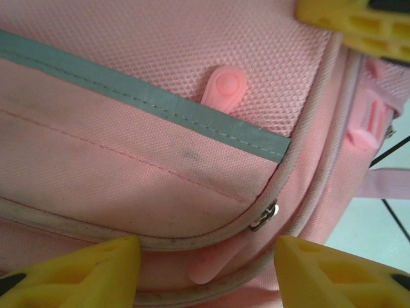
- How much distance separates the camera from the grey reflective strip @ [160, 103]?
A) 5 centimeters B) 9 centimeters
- B
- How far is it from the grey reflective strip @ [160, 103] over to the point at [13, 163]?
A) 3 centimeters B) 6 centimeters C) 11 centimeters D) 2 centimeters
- B
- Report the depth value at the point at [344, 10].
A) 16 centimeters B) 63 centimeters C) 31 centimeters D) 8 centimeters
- D
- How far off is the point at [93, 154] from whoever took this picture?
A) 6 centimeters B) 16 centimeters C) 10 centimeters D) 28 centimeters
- C
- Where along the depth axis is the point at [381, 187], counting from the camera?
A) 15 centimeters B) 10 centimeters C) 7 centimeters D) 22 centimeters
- D
